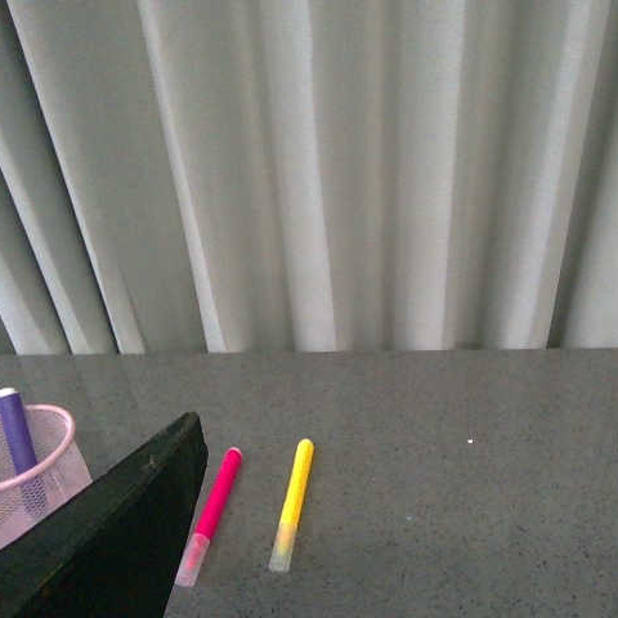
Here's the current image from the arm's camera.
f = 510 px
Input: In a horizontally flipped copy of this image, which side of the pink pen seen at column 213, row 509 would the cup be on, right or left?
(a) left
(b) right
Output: (b) right
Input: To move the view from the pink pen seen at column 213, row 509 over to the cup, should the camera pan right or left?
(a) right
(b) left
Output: (b) left
